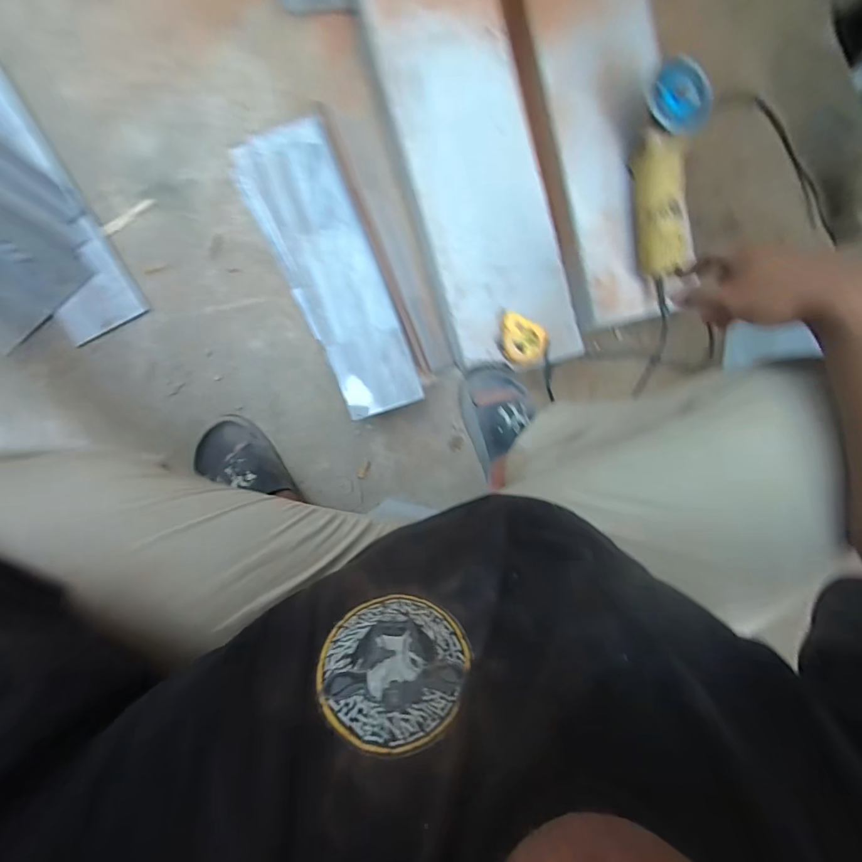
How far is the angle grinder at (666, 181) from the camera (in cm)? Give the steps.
Endpoints: (680, 55), (653, 279)
True size ≈ 34.0 cm
Size in pixels = √((680 − 653)² + (279 − 55)²) = 226 px
Focal length ≈ 420 px
Depth = focal length × true size / size in pixels = 420 × 34.0 / 226 = 63.2 cm
